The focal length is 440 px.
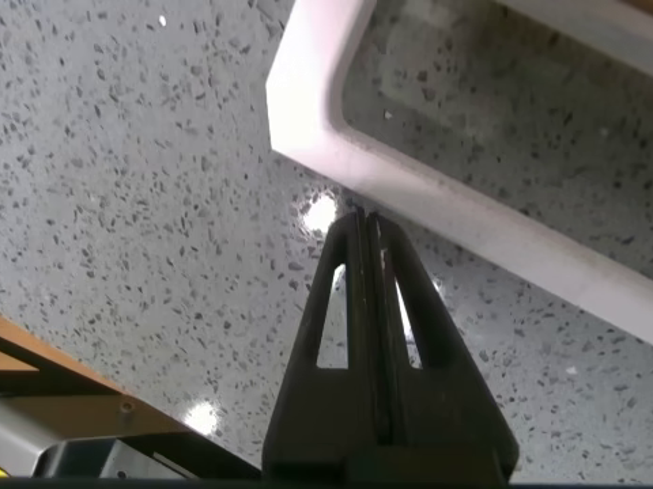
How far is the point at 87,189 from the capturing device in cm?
16.6

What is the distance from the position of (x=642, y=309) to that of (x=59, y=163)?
191 mm

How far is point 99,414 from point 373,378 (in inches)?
10.41

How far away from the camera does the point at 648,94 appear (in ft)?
0.384

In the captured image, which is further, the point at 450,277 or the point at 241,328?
the point at 241,328

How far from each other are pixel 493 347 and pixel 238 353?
9.5cm

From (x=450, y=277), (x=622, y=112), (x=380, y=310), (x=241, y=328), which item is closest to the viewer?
(x=380, y=310)

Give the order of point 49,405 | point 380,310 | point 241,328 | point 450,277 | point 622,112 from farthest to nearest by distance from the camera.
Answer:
point 49,405, point 241,328, point 450,277, point 622,112, point 380,310

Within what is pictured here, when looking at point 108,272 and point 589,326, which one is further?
point 108,272

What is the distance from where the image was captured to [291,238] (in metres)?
0.153

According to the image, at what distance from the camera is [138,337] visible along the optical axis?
182 mm

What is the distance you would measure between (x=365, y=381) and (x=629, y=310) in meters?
0.072

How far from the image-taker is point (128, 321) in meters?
0.180

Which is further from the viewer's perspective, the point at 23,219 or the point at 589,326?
the point at 23,219

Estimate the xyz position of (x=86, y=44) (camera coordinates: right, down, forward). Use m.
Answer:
(-0.081, -0.067, 0.149)

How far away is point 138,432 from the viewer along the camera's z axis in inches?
10.92

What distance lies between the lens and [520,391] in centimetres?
15.1

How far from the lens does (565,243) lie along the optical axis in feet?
0.344

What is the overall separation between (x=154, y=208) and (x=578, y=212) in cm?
14.1

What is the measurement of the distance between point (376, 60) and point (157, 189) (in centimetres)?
8.8

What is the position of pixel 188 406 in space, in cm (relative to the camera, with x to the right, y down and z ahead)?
(-5.9, 6.9, 18.7)

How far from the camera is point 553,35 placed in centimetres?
11.8

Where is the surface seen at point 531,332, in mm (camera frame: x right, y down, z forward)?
(67, 29, 144)
